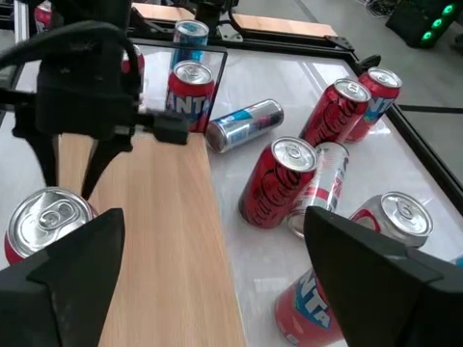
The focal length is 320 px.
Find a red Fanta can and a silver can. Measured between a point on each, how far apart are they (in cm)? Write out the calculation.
Red Fanta can: pixel (190, 81), depth ≈ 40.7 cm
Silver can: pixel (250, 121), depth ≈ 49.5 cm
Gap across the image ≈ 10.3 cm
Depth gap = 49.5 − 40.7 = 8.8 cm
Total distance = √(gap across the image² + depth gap²) = √(10.3² + 8.8²) = 13.5 cm
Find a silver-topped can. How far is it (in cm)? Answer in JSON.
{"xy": [53, 212], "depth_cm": 21.9}
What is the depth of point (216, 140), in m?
0.482
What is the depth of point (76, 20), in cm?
21.1
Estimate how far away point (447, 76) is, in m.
2.799
